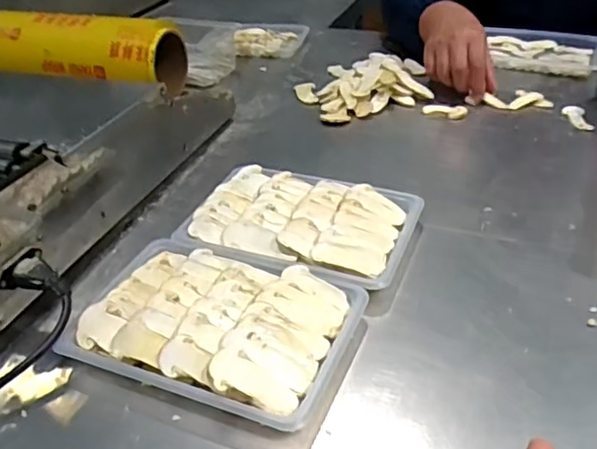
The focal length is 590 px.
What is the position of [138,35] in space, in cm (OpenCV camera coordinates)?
(-19.1, -22.5, 70.5)

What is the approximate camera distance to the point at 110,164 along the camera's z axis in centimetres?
68.8

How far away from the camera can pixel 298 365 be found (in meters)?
0.422

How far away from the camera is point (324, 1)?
1.345 m

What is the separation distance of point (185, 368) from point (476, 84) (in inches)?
22.70

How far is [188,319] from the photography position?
44.4 cm

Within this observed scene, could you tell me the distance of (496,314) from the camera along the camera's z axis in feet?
1.579

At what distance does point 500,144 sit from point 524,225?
0.565 feet

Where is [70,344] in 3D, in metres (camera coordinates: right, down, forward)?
(-0.174, 0.091, 0.452)

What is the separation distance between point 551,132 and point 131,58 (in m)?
0.519

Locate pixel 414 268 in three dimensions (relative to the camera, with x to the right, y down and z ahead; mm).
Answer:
(104, 39, 533)

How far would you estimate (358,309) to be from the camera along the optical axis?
1.523 feet

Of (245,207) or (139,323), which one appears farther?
(245,207)

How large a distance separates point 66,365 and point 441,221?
0.364 meters

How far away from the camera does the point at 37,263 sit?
0.481m

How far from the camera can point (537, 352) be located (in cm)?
44.8

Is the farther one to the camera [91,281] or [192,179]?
[192,179]

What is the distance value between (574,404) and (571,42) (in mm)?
706

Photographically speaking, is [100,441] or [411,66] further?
[411,66]

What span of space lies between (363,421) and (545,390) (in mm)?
134

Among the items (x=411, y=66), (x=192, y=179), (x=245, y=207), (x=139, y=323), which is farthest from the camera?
(x=411, y=66)

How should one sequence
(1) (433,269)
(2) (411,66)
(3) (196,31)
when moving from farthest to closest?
(3) (196,31) > (2) (411,66) > (1) (433,269)

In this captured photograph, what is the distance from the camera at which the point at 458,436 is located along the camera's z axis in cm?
39.7
